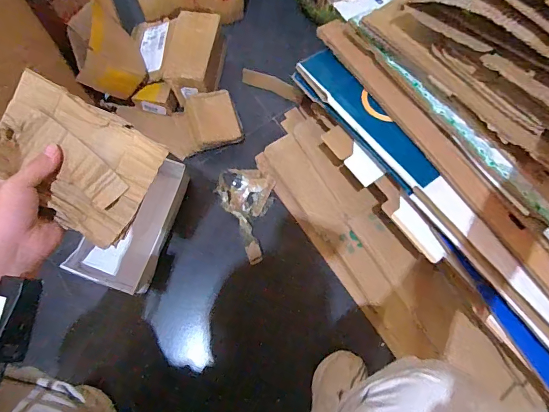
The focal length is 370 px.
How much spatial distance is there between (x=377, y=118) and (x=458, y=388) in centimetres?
50.4

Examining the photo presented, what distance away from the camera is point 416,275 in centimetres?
76.4

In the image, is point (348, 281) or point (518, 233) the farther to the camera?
point (348, 281)

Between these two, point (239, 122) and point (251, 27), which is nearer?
point (239, 122)

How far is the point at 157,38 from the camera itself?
93.1 centimetres

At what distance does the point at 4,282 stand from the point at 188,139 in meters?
0.609

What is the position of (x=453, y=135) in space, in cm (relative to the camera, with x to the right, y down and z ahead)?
(29.9, -11.9, 64.7)

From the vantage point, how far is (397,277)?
2.558ft

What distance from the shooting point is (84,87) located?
2.738 ft

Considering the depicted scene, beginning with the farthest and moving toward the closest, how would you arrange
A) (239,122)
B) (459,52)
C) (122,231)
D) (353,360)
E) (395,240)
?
(239,122) > (395,240) > (353,360) > (459,52) > (122,231)

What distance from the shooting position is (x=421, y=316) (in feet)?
2.481

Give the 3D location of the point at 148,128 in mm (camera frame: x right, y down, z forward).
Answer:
(-315, -192, 907)

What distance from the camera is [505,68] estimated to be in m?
0.552

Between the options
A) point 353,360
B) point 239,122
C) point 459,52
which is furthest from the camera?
point 239,122

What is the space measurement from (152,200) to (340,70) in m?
0.452

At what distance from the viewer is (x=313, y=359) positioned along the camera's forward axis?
2.661 ft

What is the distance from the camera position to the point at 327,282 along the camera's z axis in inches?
32.96

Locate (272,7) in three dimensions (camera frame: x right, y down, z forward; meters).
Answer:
(-0.007, -0.589, 1.109)

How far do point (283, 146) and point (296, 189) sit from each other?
4.42 inches

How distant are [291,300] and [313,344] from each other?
0.105 metres

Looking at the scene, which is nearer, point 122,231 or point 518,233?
point 122,231

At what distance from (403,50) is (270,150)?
1.166 ft

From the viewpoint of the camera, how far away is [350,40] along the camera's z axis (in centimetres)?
72.2
